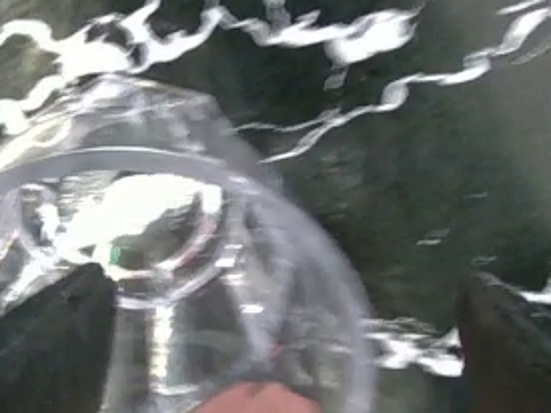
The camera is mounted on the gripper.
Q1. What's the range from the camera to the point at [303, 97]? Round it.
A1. I'd say 8 in.

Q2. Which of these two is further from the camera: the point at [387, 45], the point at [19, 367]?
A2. The point at [387, 45], it's more distant.

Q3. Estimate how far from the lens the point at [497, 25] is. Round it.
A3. Depth: 8 in.

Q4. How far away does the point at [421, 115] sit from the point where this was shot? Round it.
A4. About 8 in from the camera.

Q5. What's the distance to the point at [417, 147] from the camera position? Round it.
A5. Somewhere near 9 in.

